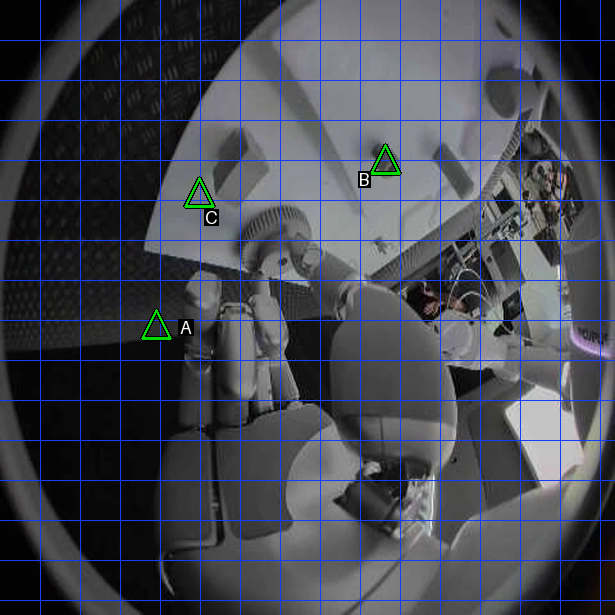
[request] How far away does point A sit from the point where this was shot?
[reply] Roughly 16.3 cm from the viewpoint.
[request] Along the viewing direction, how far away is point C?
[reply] Looks like 7.8 cm.
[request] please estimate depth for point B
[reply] The camera is 7.8 cm from point B.
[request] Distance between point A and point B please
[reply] Looks like 25.3 cm.
